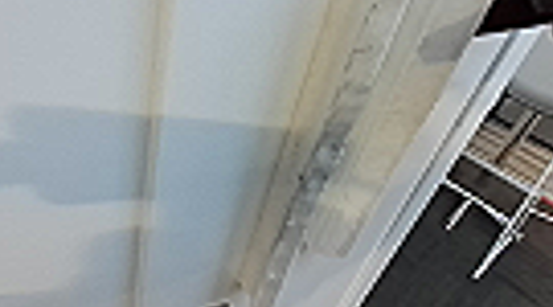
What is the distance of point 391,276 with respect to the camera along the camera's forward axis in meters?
1.438

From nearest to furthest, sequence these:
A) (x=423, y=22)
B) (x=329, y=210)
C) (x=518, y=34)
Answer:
(x=423, y=22) < (x=329, y=210) < (x=518, y=34)

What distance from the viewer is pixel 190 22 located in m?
0.106

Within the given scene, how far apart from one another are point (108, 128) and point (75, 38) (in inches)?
1.09

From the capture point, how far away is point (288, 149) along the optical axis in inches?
6.86

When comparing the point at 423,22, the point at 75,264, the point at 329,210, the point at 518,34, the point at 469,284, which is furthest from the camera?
the point at 469,284

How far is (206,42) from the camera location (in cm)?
11.4

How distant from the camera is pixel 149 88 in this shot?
10.8 cm

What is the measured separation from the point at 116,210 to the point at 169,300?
0.083m

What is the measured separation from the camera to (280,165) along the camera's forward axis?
0.180 m

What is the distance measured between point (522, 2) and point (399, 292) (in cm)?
137.7

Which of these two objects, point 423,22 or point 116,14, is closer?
point 116,14

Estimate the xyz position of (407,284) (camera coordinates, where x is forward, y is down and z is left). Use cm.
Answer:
(142.4, 51.5, -51.4)

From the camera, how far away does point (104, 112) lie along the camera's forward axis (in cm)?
10.2

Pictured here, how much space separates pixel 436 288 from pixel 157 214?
1.559m

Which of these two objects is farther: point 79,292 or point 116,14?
point 79,292

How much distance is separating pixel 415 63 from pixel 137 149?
5.56 inches

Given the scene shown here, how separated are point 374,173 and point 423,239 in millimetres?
1622

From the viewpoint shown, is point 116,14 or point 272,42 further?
point 272,42

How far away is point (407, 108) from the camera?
0.658 ft

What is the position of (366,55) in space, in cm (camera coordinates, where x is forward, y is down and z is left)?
(13.9, -3.7, -3.4)

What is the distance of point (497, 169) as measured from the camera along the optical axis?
71.34 inches

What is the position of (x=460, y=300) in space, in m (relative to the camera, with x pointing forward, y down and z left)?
(1.424, 0.581, -0.725)
